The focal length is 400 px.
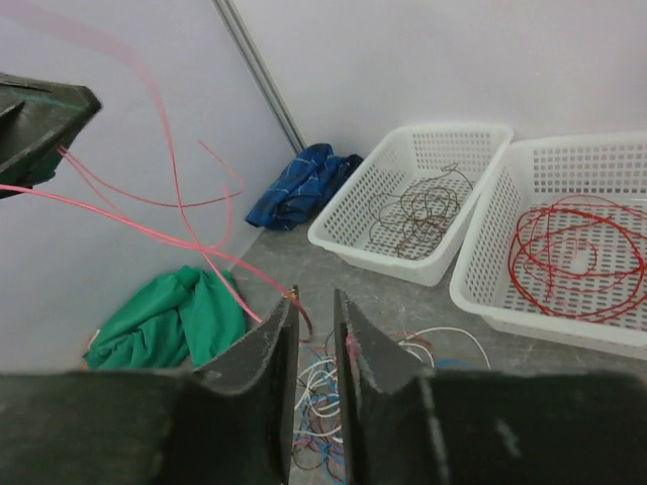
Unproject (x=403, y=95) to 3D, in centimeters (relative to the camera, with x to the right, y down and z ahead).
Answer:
(16.4, -29.5, 78.6)

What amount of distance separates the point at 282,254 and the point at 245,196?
21.5 cm

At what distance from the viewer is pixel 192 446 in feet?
0.115

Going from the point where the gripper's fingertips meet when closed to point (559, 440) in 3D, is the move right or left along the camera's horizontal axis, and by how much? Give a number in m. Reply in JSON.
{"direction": "right", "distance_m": 0.020}

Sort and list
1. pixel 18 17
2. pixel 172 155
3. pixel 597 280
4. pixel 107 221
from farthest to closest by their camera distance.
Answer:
1. pixel 172 155
2. pixel 107 221
3. pixel 18 17
4. pixel 597 280

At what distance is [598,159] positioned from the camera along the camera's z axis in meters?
0.602

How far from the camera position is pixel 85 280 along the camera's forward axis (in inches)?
30.31

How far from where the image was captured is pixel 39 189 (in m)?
0.692

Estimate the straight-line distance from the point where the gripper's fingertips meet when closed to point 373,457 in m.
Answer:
0.092

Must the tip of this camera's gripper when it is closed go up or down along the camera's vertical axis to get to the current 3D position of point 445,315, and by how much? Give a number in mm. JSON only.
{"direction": "down", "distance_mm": 91}

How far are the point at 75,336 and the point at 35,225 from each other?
0.761 feet

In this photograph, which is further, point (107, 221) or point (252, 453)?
point (107, 221)

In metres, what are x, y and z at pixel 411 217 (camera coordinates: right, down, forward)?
(0.178, -0.050, 0.777)

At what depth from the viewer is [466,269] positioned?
20.88 inches

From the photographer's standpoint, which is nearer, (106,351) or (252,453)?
(252,453)

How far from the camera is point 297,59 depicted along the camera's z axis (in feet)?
2.879

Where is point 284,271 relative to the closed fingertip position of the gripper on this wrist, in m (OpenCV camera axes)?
(-0.077, 0.039, 0.693)

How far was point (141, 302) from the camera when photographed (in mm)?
806

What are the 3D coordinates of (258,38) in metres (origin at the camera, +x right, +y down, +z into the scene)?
(-0.145, -0.469, 0.899)

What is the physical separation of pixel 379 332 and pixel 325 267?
69.8 cm

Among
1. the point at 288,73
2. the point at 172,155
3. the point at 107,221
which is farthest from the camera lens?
the point at 288,73

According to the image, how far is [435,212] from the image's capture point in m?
0.763

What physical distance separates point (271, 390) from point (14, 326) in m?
0.843

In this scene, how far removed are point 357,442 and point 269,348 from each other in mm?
38

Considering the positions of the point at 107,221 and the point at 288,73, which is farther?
the point at 288,73

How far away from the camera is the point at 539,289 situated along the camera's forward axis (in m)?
0.567

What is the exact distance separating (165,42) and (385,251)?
0.612 m
